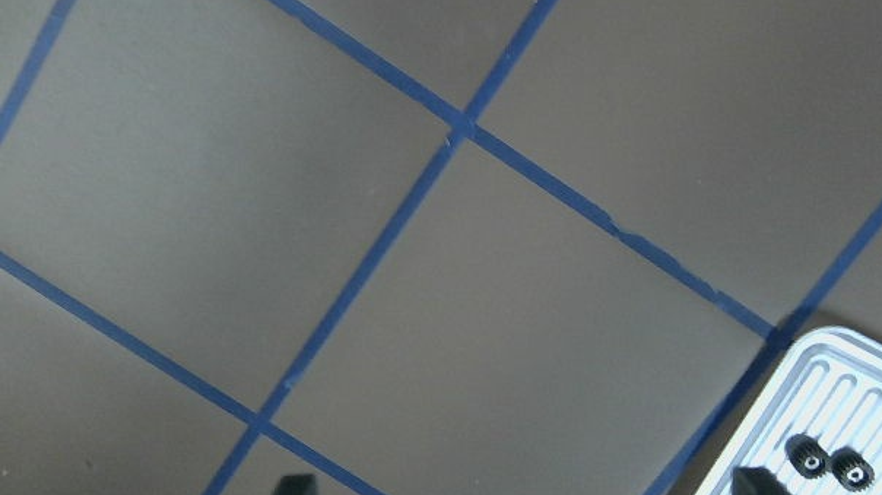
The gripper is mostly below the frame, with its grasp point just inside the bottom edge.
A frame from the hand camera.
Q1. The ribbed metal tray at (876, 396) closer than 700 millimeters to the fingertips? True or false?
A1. True

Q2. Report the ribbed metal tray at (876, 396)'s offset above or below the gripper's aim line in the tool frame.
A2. Down by 56 millimeters

